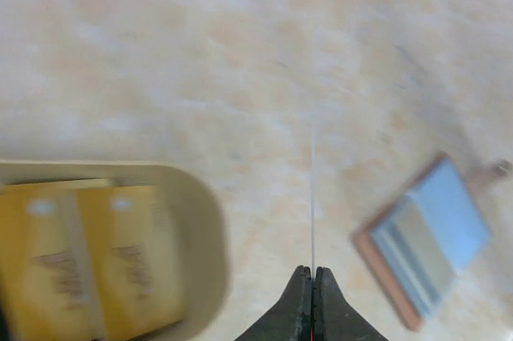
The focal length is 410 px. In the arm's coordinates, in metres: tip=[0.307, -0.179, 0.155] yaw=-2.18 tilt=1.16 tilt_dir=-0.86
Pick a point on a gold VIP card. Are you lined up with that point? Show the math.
Gold VIP card: pixel (121, 220)
Where the gripper would land if it went straight down: (221, 293)
Error right in the image ≈ -0.057 m
Error up in the image ≈ 0.041 m
Image right, in the arm's axes = (cos(yaw), sin(yaw)) = (cos(-2.18), sin(-2.18)) = (-0.572, -0.820)
Image up, in the arm's axes = (-sin(yaw), cos(yaw)) = (0.820, -0.572)
Move = error right × image right + error up × image up = -0.057 × (-0.572, -0.820) + 0.041 × (0.820, -0.572) = (0.066, 0.023) m
New position = tip + move = (0.307, -0.179) + (0.066, 0.023) = (0.373, -0.156) m
Length of the move = √(0.066² + 0.023²) = 0.070 m
Lined up (within 0.02 m)? 0.070 ≥ 0.02, so no
